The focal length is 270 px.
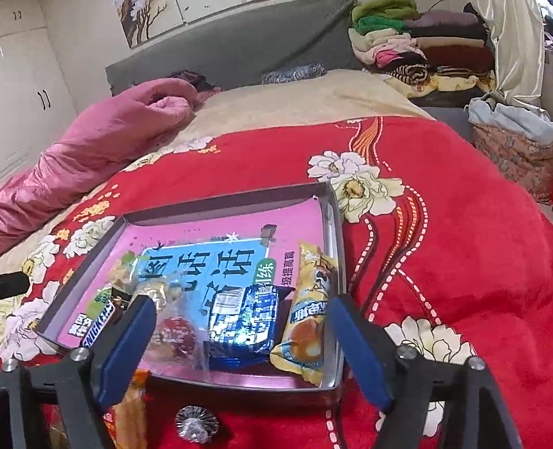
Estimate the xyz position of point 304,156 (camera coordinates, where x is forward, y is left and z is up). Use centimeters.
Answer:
(45.0, -4.9, 11.5)

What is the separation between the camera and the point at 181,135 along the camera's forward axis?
0.884 m

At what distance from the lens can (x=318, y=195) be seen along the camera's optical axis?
1.006ft

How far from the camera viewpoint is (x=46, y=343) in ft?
0.667

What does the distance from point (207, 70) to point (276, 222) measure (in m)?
2.003

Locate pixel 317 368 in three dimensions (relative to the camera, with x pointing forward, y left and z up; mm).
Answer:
(150, -28, -89)

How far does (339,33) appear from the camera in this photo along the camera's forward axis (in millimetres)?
1560

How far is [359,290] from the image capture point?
8.12 inches

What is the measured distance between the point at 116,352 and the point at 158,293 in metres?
0.154

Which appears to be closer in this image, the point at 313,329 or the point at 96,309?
the point at 313,329

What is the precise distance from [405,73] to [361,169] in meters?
1.225

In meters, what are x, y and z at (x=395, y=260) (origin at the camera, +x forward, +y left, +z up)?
(0.215, -0.103, -0.030)

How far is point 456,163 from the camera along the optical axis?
12.49 inches

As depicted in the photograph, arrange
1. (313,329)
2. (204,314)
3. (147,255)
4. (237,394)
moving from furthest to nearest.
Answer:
(147,255) > (204,314) > (313,329) > (237,394)

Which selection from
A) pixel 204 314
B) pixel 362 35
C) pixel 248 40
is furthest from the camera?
pixel 248 40

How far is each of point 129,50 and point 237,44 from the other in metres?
1.100

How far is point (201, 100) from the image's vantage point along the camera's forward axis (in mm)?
1626

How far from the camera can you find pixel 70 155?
0.620 m

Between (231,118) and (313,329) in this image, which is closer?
(313,329)

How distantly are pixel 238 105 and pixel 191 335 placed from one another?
1.142 m

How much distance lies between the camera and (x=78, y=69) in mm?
1903

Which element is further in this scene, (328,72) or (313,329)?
(328,72)

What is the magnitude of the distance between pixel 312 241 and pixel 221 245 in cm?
10.3
